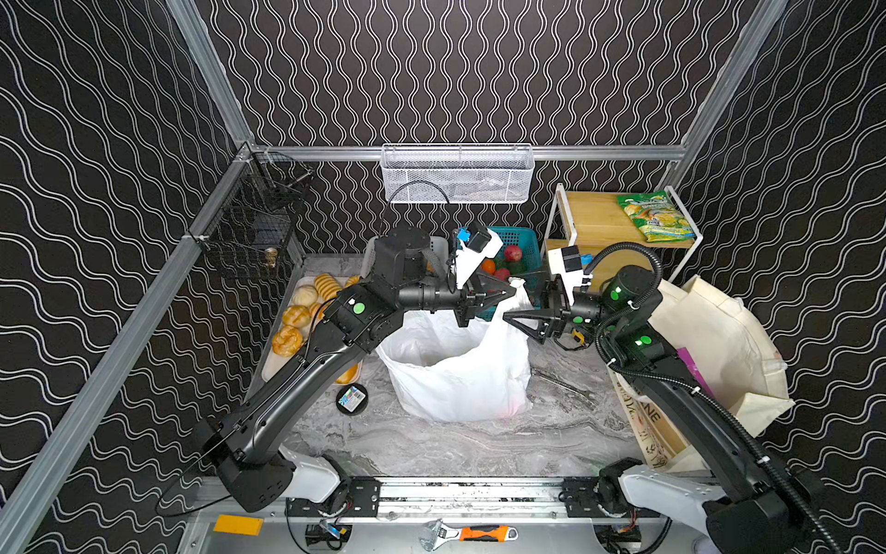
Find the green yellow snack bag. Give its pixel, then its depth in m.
(659, 220), 0.800 m
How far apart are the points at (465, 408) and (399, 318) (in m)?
0.42
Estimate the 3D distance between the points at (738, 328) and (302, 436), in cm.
104.1
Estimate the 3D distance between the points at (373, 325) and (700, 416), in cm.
44.5
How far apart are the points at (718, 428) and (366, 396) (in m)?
0.72
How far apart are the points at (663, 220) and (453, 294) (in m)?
0.60
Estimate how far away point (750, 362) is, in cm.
71.7
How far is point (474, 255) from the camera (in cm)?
48.5
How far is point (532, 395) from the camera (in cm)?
91.2
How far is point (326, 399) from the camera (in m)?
0.90
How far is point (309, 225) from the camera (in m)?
1.17
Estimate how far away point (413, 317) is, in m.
0.80
